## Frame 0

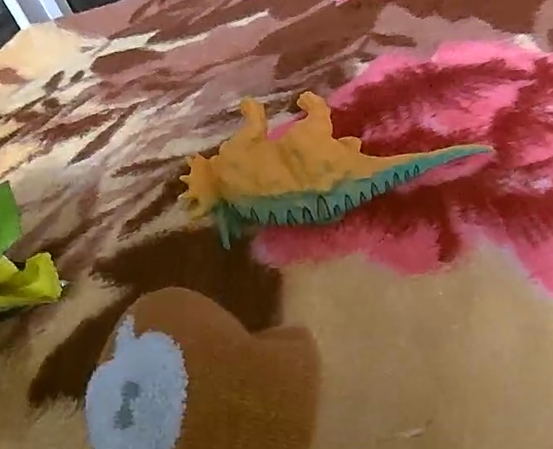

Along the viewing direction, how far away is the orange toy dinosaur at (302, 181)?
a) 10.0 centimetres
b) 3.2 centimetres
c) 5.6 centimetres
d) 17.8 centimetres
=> d)
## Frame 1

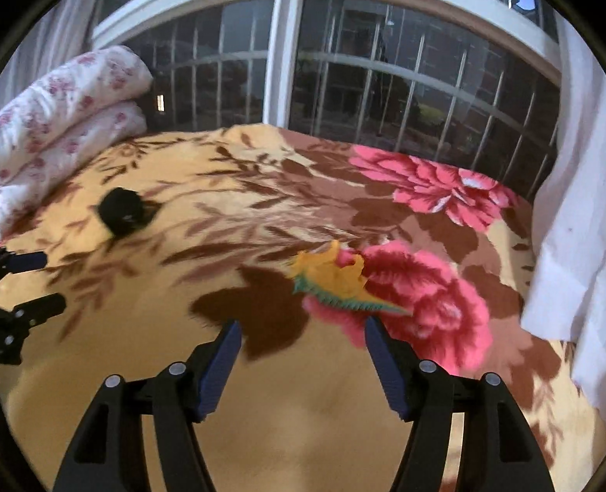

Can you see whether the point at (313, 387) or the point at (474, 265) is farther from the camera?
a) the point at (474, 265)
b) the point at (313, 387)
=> a)
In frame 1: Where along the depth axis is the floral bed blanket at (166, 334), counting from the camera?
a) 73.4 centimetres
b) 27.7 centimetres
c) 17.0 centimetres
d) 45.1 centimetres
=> c)
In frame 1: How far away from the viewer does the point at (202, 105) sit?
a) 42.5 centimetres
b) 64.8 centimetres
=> b)
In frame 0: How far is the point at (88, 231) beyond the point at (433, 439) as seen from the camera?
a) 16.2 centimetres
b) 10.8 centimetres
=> b)
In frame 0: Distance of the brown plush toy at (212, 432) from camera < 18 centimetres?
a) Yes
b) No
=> a)
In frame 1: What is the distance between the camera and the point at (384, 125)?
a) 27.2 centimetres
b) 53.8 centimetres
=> b)
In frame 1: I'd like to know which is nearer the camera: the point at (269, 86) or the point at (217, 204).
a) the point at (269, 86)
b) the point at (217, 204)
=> b)
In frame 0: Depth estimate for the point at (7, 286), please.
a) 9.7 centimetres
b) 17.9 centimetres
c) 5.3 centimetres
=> b)
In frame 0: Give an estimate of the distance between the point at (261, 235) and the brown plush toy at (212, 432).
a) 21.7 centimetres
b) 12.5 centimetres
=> b)
